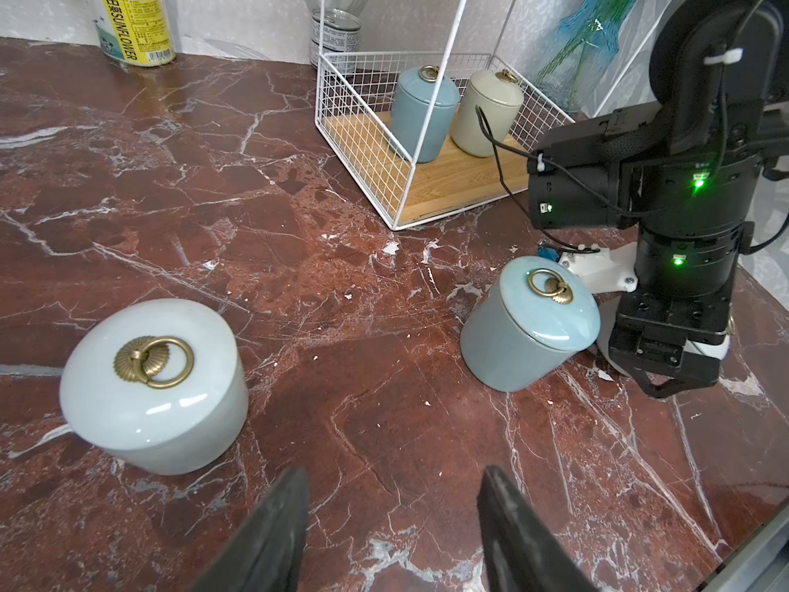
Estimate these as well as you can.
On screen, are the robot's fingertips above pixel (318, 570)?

Yes.

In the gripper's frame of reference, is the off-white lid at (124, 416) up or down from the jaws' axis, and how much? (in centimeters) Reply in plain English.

For the arm to point straight at the off-white lid at (124, 416), its up/down shift in the end effector's frame is 2.3 centimeters down.

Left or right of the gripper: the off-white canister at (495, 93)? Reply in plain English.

To grasp the off-white canister at (495, 93), the jaws have to slide right.

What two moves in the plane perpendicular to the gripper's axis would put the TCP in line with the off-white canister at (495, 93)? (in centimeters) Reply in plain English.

In the tool frame, pointing the fingers straight at the off-white canister at (495, 93) calls for a shift of 12.9 centimeters right and 11.1 centimeters up.

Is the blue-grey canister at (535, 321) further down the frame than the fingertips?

No.

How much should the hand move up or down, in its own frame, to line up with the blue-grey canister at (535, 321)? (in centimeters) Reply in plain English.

In the tool frame, the vertical correction needed to align with the blue-grey canister at (535, 321) is 3.2 centimeters down.

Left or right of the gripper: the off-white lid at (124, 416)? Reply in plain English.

To grasp the off-white lid at (124, 416), the jaws have to slide left.

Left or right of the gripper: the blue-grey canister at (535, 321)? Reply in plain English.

To grasp the blue-grey canister at (535, 321), the jaws have to slide right.

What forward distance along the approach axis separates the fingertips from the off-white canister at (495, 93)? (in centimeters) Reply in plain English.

For the fingertips to be even with the off-white canister at (495, 93), the arm must advance 41.4 centimeters.

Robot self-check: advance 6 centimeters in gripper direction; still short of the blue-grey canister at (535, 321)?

Yes

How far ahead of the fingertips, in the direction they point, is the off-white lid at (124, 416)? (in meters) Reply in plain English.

The forward offset of the off-white lid at (124, 416) from the gripper's fingertips along the approach axis is 0.045 meters.

